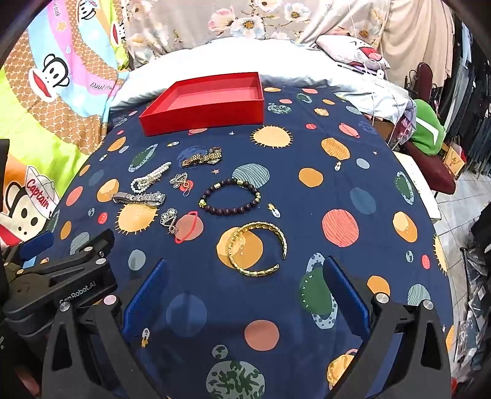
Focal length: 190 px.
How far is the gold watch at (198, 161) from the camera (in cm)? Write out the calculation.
True size ≈ 6.1 cm
Endpoints: (182, 167), (221, 153)
Size in pixels = √((221 - 182)² + (167 - 153)²) = 41 px
Distance = focal length · true size / size in pixels = 190 · 6.1 / 41 = 28.3 cm
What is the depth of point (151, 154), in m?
0.296
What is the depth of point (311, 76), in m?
0.470
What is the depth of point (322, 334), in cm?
13.3
